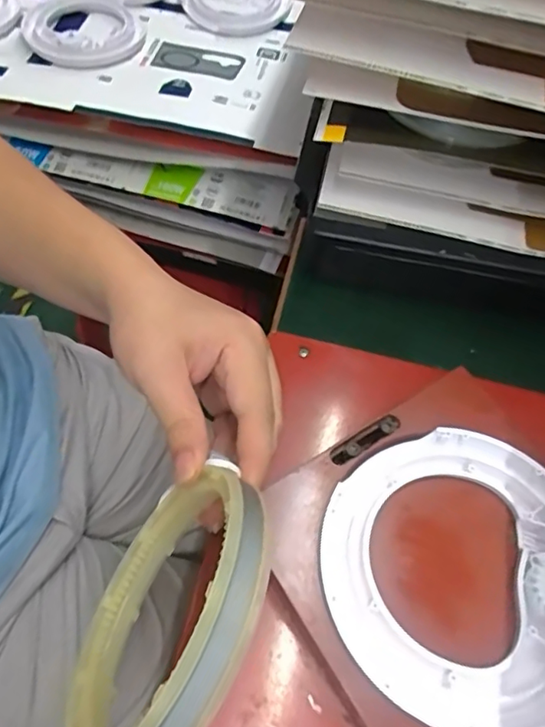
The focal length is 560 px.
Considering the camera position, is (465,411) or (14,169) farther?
(14,169)

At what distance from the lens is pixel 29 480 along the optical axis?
0.488 m

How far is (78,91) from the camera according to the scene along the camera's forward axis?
0.578 meters

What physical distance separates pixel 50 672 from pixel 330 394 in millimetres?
340

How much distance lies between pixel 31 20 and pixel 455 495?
0.644m

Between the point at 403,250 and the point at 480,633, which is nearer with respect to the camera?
the point at 480,633

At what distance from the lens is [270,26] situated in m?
0.641

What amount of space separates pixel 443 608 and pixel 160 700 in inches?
5.48

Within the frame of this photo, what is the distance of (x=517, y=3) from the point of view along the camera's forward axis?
10.95 inches

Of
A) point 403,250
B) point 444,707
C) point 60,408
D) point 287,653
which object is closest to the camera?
point 444,707

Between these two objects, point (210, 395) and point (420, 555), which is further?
point (210, 395)

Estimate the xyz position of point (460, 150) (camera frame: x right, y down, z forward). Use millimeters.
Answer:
(117, -133, 350)

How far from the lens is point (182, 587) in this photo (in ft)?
1.949

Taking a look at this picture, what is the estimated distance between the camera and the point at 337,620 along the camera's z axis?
0.862 ft

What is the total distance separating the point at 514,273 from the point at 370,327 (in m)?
0.117

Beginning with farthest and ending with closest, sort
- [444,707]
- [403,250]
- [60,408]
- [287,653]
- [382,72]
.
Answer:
[60,408] → [403,250] → [382,72] → [287,653] → [444,707]

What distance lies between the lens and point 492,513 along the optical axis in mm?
295

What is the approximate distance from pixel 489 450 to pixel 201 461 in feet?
0.502

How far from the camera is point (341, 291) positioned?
45.4cm

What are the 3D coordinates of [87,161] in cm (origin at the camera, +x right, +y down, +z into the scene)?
(-21.0, -23.0, 62.2)

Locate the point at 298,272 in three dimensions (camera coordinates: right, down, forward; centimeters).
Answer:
(2.1, -7.5, 45.8)

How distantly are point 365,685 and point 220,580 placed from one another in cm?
9.8

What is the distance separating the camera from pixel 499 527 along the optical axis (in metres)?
0.293
